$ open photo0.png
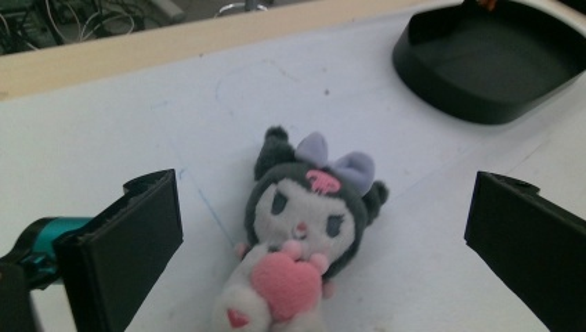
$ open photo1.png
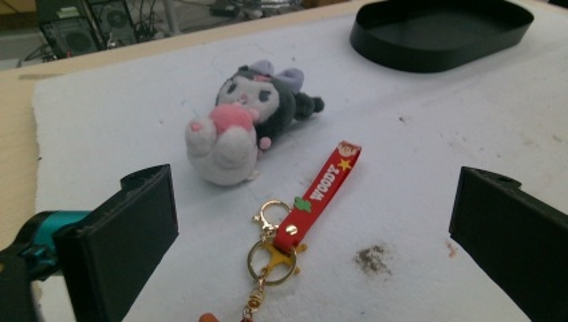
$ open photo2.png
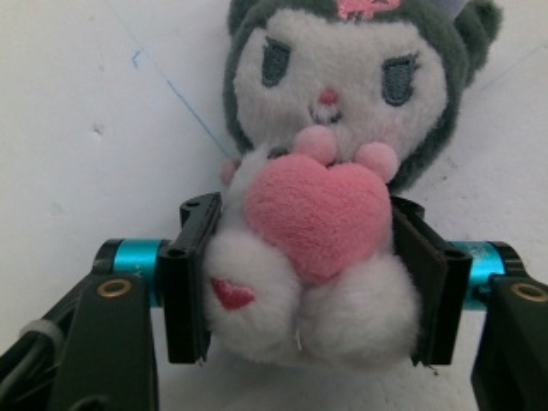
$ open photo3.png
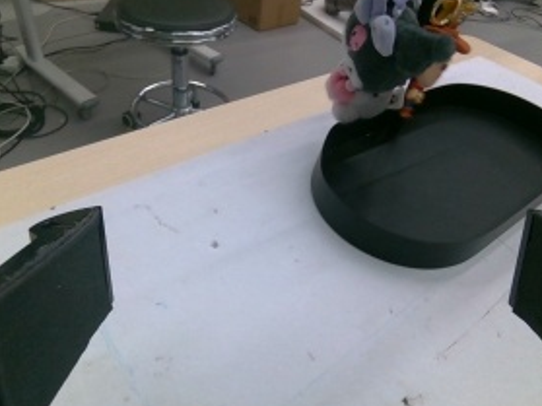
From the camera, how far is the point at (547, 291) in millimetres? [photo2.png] 69
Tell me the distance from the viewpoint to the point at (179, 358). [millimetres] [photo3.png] 236
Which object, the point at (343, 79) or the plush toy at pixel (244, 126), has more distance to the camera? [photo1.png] point at (343, 79)
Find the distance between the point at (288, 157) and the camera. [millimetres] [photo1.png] 245
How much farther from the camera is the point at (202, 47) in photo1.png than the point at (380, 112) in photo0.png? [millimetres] 101
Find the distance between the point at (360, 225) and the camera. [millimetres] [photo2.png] 67
